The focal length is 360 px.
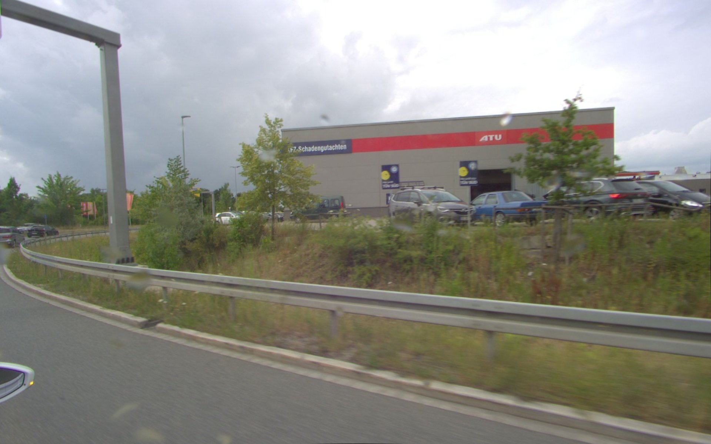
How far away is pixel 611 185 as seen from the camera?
40.7 feet

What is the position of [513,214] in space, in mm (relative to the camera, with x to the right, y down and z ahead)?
(5727, -506, 13223)

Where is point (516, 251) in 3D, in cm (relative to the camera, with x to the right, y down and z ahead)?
(477, 64, 1083)

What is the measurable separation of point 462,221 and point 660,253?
18.2ft

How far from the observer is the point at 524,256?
1096 cm

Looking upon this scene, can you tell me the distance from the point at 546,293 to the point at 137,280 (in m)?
9.63

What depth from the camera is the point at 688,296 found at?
922 cm

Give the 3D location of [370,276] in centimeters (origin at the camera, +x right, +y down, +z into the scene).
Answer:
(41, 133, 1051)

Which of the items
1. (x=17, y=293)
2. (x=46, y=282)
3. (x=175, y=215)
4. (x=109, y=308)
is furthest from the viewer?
(x=175, y=215)

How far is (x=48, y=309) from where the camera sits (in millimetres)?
7352

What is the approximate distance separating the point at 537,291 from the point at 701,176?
57.7 meters

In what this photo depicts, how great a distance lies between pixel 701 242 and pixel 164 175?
24142 millimetres

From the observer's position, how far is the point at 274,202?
1365 cm

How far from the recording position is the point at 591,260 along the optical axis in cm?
1053

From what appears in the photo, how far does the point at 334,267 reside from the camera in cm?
1147

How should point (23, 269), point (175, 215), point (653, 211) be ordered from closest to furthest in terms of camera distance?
point (653, 211), point (23, 269), point (175, 215)

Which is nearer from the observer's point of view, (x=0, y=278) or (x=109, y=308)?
(x=109, y=308)

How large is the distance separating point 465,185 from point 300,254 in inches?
239

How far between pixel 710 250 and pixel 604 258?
2.47 meters

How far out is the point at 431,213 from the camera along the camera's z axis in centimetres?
1371

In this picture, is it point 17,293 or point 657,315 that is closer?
point 657,315

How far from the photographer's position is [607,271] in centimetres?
1017
